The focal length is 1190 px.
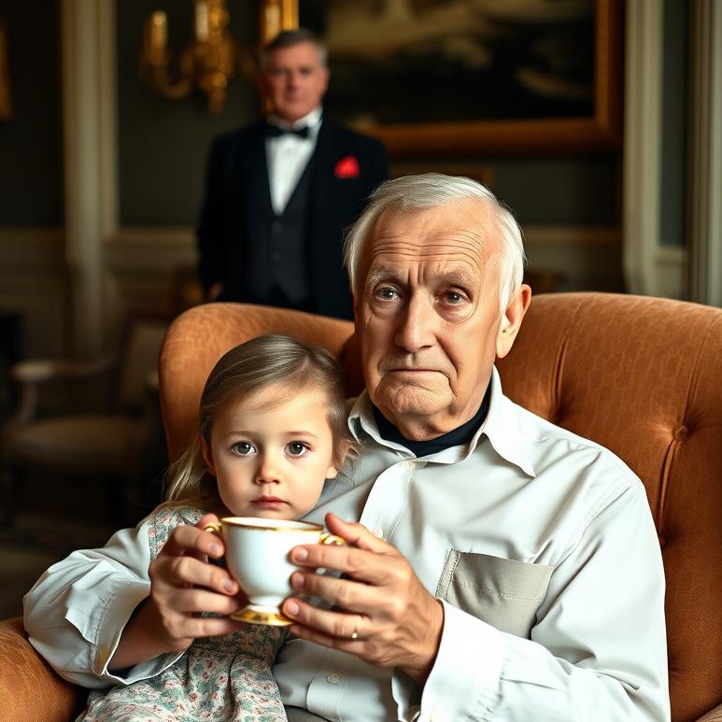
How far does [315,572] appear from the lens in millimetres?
1182

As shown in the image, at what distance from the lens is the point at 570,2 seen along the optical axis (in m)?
4.65

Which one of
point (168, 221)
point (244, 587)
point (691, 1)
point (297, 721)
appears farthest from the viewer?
point (168, 221)

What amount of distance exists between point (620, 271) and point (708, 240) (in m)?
0.46

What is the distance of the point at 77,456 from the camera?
184 inches

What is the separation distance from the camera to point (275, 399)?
4.86 ft

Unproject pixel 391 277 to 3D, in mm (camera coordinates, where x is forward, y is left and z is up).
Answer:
(1540, -40, 107)

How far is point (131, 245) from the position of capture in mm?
5968

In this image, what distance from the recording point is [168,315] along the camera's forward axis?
17.3ft

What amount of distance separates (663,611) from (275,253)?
2861mm

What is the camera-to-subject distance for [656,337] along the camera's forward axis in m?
1.73

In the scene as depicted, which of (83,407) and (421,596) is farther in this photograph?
(83,407)

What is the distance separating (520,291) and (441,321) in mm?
164

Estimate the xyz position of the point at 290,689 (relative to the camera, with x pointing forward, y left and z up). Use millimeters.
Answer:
(1490, 90, -415)

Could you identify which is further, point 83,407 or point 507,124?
point 83,407

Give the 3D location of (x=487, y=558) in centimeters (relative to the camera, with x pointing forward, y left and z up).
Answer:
(145, -15, -24)

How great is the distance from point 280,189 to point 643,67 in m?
1.41

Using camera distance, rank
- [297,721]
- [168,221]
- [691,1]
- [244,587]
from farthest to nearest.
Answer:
1. [168,221]
2. [691,1]
3. [297,721]
4. [244,587]

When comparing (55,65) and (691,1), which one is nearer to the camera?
(691,1)

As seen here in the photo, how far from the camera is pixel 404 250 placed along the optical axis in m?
1.52

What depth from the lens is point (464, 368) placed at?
152 centimetres

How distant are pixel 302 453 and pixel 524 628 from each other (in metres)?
0.35

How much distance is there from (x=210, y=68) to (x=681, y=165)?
2242 mm
